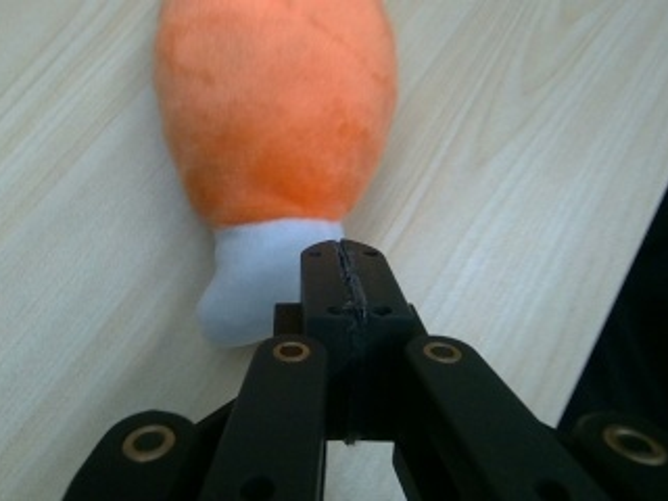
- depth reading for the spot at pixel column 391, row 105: 13.7 cm
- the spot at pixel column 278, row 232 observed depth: 12.6 cm
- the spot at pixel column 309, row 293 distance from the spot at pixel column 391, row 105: 7.4 cm
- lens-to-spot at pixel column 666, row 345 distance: 28.1 cm
